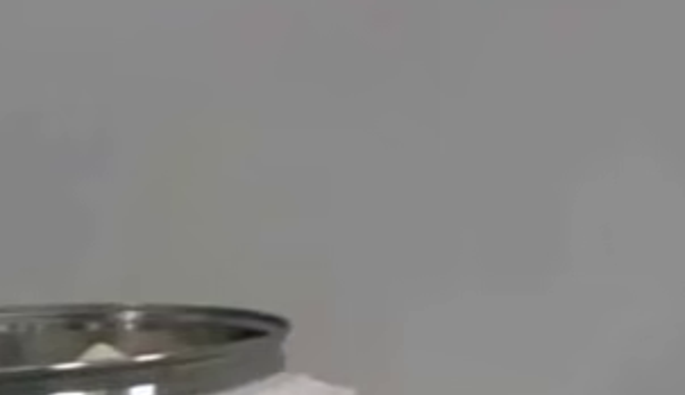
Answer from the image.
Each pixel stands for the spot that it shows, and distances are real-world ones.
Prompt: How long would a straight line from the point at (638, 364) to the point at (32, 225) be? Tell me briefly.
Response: Best guess: 52.8 cm.

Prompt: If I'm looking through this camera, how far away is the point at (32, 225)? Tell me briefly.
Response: 68.0 cm, roughly.

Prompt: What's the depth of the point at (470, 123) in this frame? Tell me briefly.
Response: About 60.6 cm from the camera.

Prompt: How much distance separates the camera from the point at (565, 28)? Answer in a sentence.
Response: I'd estimate 59.5 cm.

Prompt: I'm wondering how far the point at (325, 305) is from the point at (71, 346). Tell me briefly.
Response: About 20.2 cm apart.

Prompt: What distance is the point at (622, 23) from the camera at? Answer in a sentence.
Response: The camera is 58.7 cm from the point at (622, 23).

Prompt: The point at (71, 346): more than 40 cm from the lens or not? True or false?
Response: true

